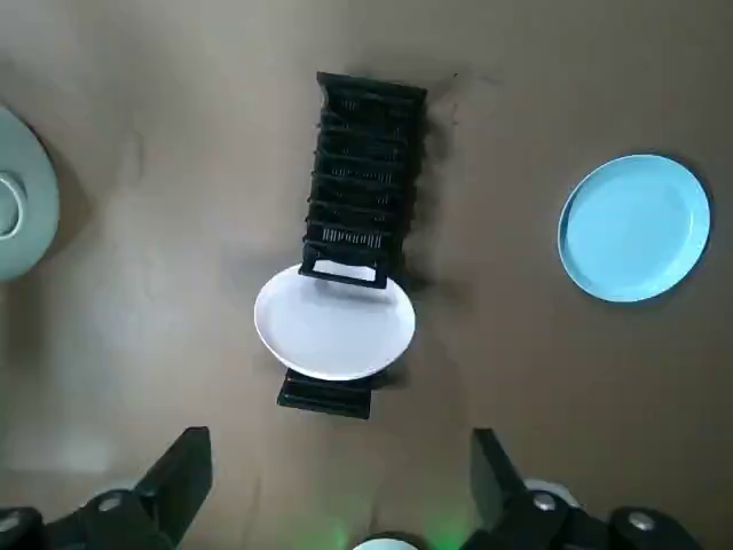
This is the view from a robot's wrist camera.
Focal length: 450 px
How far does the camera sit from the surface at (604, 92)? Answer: 0.531 metres
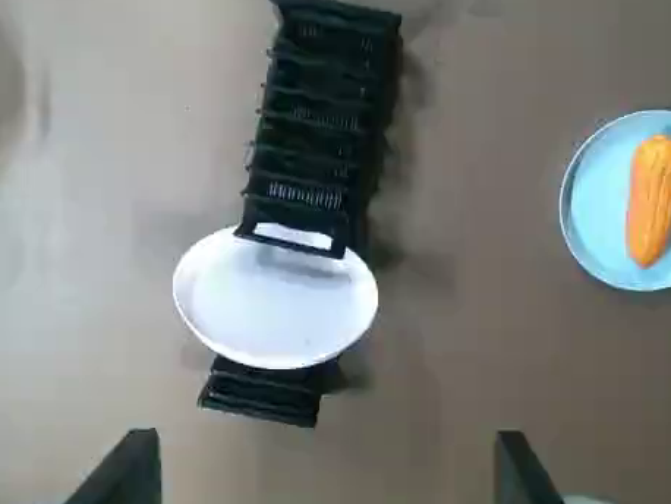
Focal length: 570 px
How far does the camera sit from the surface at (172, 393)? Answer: 0.652 metres
